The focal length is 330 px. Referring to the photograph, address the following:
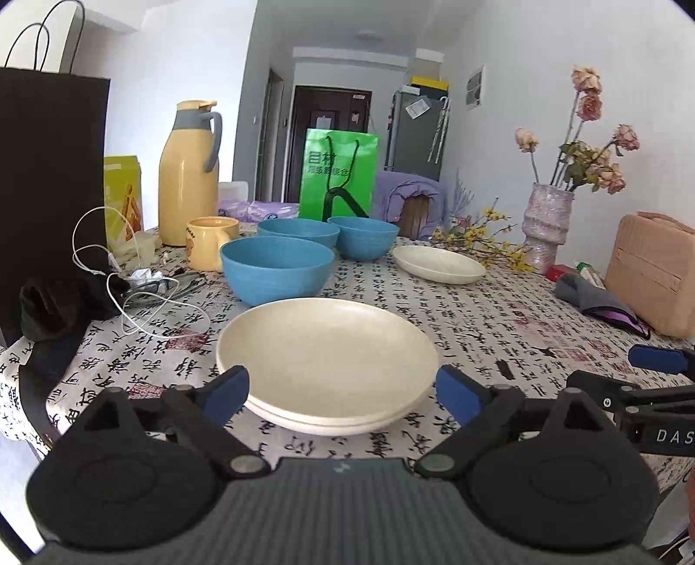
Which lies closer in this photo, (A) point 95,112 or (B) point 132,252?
(A) point 95,112

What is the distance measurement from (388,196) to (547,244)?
2.580 feet

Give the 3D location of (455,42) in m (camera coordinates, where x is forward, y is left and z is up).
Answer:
(2.463, -1.144, 2.531)

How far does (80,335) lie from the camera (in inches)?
10.55

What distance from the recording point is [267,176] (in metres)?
4.053

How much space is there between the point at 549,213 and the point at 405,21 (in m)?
3.208

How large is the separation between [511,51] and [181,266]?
214.4cm

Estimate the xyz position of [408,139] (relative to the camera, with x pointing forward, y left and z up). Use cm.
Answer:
(295.2, -64.1, 149.8)

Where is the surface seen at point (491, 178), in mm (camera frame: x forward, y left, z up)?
(1869, -953, 718)

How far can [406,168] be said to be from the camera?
10.089 ft

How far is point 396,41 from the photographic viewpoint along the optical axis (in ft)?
10.258

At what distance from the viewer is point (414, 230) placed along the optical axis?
1350 millimetres

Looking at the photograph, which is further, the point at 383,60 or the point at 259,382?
the point at 383,60

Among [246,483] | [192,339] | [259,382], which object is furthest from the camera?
[192,339]

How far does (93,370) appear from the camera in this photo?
23.1 cm

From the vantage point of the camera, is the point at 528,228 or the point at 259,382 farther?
the point at 528,228

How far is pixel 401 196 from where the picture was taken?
1.358 m

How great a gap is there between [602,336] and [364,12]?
3.569m

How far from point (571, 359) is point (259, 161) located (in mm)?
3774

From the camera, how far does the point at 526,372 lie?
0.322 m

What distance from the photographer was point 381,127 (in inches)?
173.63

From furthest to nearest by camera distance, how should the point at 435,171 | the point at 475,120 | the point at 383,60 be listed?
the point at 383,60, the point at 435,171, the point at 475,120

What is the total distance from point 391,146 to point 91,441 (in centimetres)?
334.8
